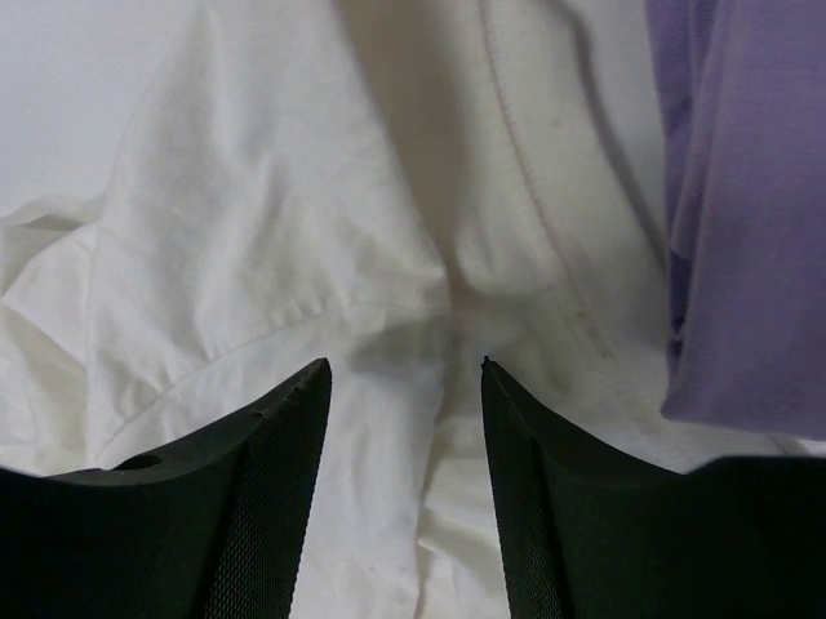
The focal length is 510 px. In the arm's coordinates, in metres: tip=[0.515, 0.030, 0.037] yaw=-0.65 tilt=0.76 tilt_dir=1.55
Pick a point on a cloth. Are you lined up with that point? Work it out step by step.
Cloth: pixel (738, 65)
Where the gripper would land if lowered vertically: (424, 357)
Gap right in the picture ≈ 0.074 m
Gap up in the picture ≈ 0.073 m
Picture right, in the arm's axes = (cos(yaw), sin(yaw)) = (cos(-0.65), sin(-0.65)) = (0.796, -0.605)
Picture up, in the arm's axes = (-sin(yaw), cos(yaw)) = (0.605, 0.796)
Move = gap right × picture right + gap up × picture up = 0.074 × (0.796, -0.605) + 0.073 × (0.605, 0.796) = (0.103, 0.013) m
Target = tip + move = (0.515, 0.030) + (0.103, 0.013) = (0.618, 0.043) m
Length of the move = √(0.103² + 0.013²) = 0.104 m
Lined up (within 0.02 m)? 0.104 ≥ 0.02, so no
